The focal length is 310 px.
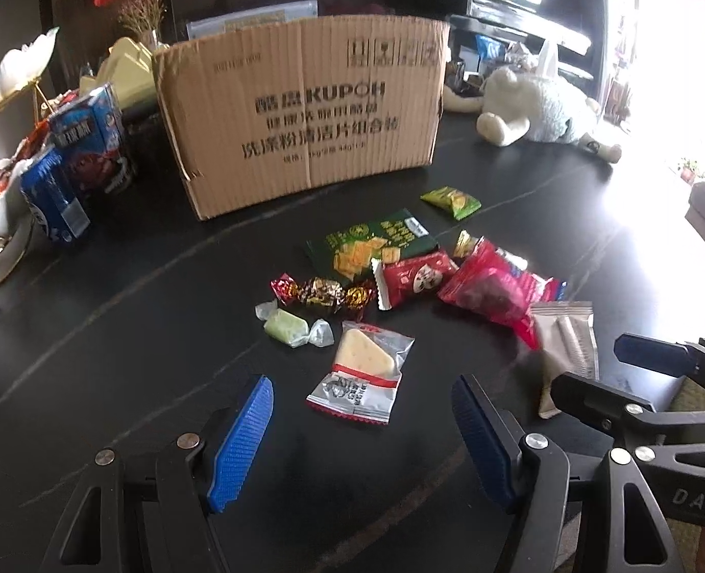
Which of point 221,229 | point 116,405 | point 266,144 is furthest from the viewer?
point 221,229

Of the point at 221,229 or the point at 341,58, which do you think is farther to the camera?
the point at 221,229

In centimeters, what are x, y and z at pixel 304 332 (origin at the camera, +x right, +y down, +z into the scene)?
(-2.8, 2.6, 17.7)

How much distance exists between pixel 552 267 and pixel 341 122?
0.207 meters

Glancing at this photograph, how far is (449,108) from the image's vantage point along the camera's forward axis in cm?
41.7

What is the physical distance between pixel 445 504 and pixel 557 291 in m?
0.149

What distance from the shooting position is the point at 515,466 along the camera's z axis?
0.062 metres

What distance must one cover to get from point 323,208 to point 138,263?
169 millimetres

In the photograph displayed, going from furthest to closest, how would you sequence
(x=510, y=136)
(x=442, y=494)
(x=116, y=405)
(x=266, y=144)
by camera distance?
(x=510, y=136), (x=266, y=144), (x=116, y=405), (x=442, y=494)

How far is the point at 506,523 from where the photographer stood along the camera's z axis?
0.371ft

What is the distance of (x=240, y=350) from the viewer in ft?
0.584

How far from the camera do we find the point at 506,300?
175 millimetres

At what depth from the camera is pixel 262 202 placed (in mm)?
265

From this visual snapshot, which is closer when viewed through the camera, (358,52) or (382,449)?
(382,449)

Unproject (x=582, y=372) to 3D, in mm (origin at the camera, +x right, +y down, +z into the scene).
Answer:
(128, 47, 136)

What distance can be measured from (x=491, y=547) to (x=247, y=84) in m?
0.310

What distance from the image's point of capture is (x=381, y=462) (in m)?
0.139

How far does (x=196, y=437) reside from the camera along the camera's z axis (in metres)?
0.074

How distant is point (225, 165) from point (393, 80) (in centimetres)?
14.6

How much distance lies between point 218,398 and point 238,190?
0.530ft

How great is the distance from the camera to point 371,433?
0.487 feet

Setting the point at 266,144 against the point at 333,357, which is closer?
the point at 333,357

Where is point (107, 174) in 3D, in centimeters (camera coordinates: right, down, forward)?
(-29.2, -13.6, 27.1)
